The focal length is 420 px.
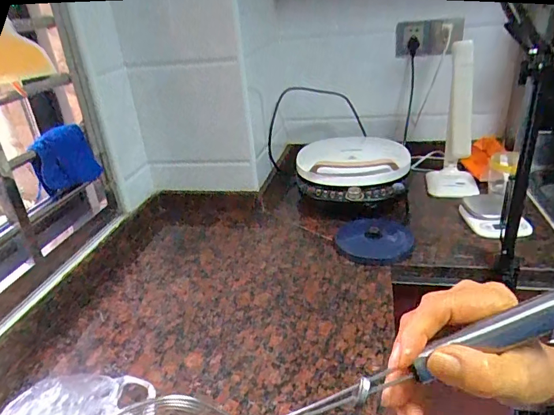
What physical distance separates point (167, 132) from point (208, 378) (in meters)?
0.652

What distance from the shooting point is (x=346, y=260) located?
0.842m

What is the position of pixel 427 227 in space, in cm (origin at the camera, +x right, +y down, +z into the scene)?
(34.8, 4.6, 97.0)

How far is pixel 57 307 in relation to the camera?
2.462 ft

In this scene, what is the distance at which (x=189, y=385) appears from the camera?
60.6 centimetres

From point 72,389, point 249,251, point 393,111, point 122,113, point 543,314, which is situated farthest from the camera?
point 393,111

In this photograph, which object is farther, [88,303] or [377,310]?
[88,303]

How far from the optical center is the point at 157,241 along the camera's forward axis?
97.1 cm

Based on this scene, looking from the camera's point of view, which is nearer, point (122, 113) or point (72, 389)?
point (72, 389)

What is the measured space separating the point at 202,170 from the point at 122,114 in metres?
0.235

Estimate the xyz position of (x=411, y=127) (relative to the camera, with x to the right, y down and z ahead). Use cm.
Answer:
(39.1, -23.2, 122.1)

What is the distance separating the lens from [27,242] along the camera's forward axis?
2.426 feet

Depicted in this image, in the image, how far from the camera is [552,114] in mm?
918

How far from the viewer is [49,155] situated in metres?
0.774

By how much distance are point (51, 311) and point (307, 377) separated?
0.464 metres

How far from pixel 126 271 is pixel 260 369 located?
414 mm

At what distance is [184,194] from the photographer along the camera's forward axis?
1.092 meters

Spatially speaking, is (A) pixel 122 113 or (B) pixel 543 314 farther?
(A) pixel 122 113

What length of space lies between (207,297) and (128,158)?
466 mm

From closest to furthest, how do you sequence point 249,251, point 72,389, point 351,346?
1. point 72,389
2. point 351,346
3. point 249,251

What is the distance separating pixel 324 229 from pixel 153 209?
428 millimetres

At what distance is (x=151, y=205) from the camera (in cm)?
105.2

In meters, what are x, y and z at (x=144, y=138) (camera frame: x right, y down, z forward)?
(-0.333, -0.175, 1.058)
